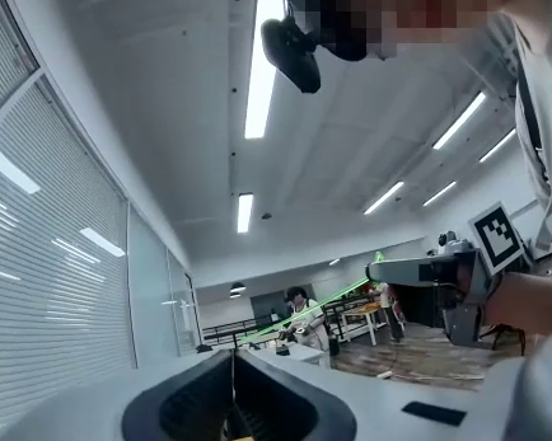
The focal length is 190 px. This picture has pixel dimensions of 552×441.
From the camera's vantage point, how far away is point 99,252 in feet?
2.463

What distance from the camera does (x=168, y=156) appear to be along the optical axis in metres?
2.498

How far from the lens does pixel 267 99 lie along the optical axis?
1.595m

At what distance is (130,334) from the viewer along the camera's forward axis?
82.0cm

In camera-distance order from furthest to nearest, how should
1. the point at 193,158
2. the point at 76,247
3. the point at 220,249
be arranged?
the point at 220,249 → the point at 193,158 → the point at 76,247

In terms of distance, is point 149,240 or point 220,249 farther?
point 220,249

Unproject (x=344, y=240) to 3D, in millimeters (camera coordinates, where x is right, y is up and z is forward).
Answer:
(1900, -526, 5383)

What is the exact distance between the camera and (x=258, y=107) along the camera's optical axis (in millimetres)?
1634

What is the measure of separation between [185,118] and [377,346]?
16.295ft

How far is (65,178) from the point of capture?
0.558m

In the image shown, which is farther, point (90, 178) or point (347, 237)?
point (347, 237)

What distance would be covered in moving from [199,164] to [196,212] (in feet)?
4.382

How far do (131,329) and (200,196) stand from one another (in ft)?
9.597

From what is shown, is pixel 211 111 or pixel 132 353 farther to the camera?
pixel 211 111

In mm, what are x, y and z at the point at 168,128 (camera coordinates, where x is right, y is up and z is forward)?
(-1301, 1237, 2161)

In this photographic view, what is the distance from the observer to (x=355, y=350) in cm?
336.6

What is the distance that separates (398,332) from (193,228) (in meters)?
4.916

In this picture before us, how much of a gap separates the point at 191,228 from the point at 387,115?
4527 mm

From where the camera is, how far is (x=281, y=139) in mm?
3179

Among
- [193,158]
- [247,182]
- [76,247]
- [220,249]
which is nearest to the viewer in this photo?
[76,247]

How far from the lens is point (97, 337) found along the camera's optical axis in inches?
20.62

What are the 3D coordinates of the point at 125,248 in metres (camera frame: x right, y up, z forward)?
(-1.048, -0.163, 1.075)

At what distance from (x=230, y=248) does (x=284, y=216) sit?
1.663 meters
